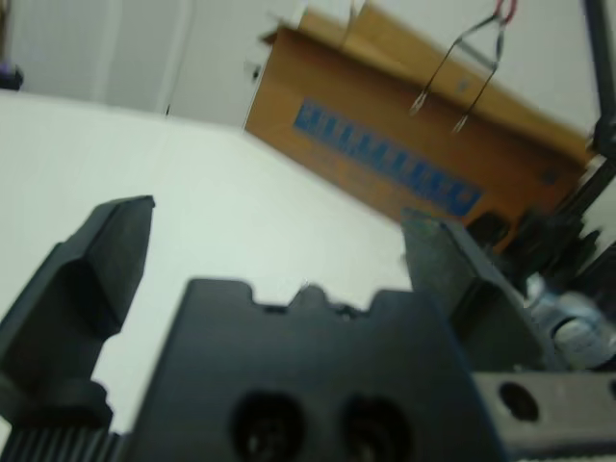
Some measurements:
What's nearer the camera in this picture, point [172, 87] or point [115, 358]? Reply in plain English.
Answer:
Between point [172, 87] and point [115, 358], the one more in the foreground is point [115, 358].
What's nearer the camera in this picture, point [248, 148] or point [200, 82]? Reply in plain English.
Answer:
Between point [248, 148] and point [200, 82], the one more in the foreground is point [248, 148].
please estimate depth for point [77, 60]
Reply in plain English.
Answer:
Point [77, 60] sits 2.1 m from the camera.
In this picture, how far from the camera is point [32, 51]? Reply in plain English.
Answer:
By my estimate, point [32, 51] is 1.9 m from the camera.
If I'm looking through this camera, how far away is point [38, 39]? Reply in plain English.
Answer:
Measured from the camera, point [38, 39] is 1.9 m away.
